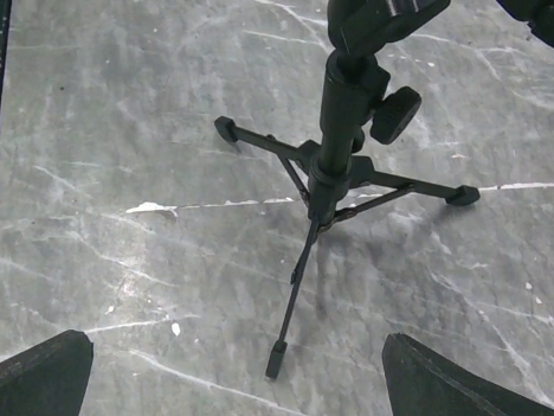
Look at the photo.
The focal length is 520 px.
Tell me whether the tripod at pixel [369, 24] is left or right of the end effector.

right

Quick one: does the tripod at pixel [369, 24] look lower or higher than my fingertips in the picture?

higher

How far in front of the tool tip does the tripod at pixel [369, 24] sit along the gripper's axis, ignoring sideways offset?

8.1 cm

